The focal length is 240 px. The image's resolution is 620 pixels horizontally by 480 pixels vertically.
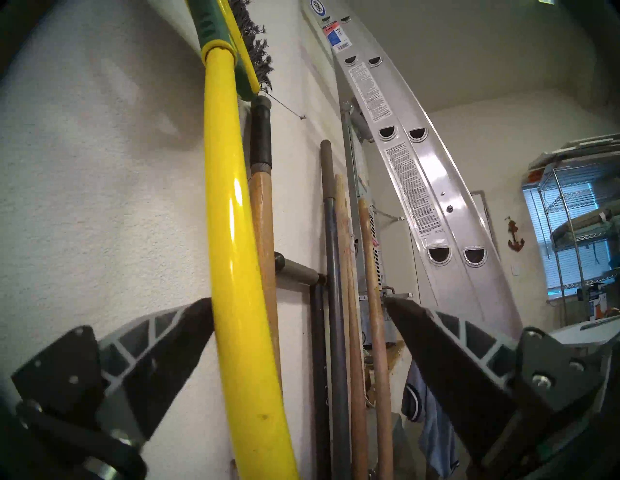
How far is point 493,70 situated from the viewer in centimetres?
213.9

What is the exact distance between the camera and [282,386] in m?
0.380

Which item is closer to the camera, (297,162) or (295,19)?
(297,162)

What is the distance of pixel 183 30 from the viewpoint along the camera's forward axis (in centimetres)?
28.6

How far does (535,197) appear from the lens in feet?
7.084

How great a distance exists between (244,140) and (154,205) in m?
0.219

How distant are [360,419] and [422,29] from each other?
115.63 inches

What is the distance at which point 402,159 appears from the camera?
496 millimetres

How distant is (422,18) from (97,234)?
9.370ft

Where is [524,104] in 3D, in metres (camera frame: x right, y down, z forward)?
(2.736, -1.700, 2.316)

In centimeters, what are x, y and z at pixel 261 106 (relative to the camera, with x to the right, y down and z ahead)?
(-8.8, -24.7, 41.9)

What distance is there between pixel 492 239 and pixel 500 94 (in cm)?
191.9

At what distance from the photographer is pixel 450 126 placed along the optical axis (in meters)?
2.775

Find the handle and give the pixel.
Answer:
[228,234]

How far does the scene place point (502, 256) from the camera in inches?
88.06

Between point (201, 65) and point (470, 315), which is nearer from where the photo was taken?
point (201, 65)

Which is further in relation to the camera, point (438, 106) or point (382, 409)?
point (438, 106)

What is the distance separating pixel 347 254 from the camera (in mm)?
590
